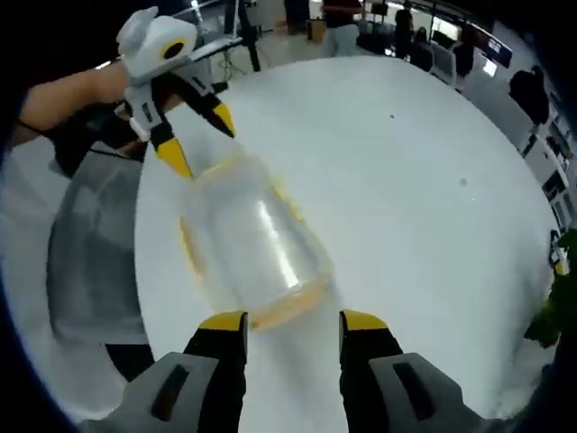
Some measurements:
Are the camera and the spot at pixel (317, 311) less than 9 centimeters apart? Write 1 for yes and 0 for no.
0
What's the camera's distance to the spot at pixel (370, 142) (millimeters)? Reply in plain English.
The spot at pixel (370, 142) appears at a camera distance of 302 millimeters.
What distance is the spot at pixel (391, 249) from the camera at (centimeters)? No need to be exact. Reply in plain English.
The spot at pixel (391, 249) lies at roughly 22 centimeters from the camera.
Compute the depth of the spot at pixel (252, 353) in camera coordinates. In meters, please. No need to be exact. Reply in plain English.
The spot at pixel (252, 353) sits 0.18 meters from the camera.
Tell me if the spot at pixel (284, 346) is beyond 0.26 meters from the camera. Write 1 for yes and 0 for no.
0
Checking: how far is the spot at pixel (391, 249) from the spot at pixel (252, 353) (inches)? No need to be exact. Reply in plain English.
The vector from the spot at pixel (391, 249) to the spot at pixel (252, 353) has a length of 8 inches.
